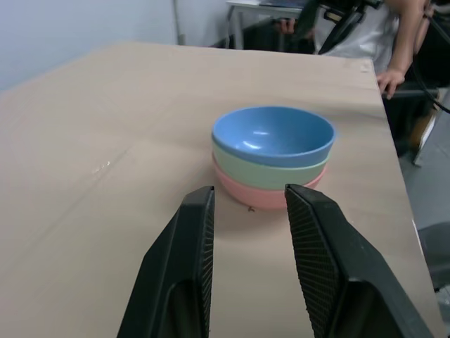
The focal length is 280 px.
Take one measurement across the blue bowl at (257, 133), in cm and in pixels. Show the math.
True size ≈ 12.8 cm
Endpoints: (214, 127), (332, 144)
Apparent size = sqrt((332 - 214)^2 + (144 - 127)^2) = 119 px
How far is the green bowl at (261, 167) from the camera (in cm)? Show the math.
True size ≈ 10.3 cm
Endpoints: (217, 163), (317, 174)
Apparent size = sqrt((317 - 217)^2 + (174 - 163)^2) = 101 px
Distance = focal length * true size / apparent size = 280 * 10.3 / 101 = 28.6 cm
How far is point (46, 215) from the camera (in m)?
0.327
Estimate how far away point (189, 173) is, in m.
0.370
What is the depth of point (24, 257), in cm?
28.5
